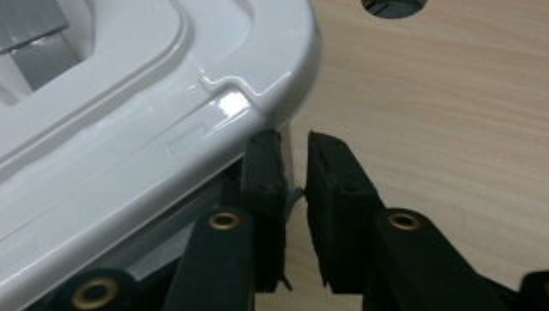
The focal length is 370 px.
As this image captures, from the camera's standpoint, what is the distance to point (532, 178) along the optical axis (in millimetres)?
208

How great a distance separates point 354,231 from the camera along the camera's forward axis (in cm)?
7.7

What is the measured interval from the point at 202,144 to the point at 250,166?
1.8cm

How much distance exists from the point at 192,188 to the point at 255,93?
0.03m

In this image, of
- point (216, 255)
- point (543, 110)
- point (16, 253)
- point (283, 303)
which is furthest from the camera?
point (543, 110)

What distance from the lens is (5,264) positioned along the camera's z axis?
0.09 m

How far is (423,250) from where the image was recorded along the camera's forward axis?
0.213 feet

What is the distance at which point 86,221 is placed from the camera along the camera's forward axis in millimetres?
91

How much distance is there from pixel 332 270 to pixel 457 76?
0.21 m

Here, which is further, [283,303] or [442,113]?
[442,113]

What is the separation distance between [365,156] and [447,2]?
0.14m

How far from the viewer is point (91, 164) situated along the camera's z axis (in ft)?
0.35

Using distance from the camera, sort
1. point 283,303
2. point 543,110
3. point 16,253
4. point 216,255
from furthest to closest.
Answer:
point 543,110 → point 283,303 → point 16,253 → point 216,255

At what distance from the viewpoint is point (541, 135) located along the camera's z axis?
21.8 cm

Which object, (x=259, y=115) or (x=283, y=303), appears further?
(x=283, y=303)

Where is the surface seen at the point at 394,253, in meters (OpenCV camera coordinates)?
(0.020, 0.016, 0.064)

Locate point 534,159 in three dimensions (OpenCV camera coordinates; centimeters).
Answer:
(14.5, 0.2, 21.2)

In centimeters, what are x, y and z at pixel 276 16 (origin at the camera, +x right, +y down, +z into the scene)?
(0.0, -4.7, 12.2)

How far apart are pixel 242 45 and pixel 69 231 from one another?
7.3 cm

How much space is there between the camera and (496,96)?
0.23 m

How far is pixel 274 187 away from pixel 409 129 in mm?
180

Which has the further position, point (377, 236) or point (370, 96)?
point (370, 96)

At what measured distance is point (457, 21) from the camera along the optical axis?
0.876 ft
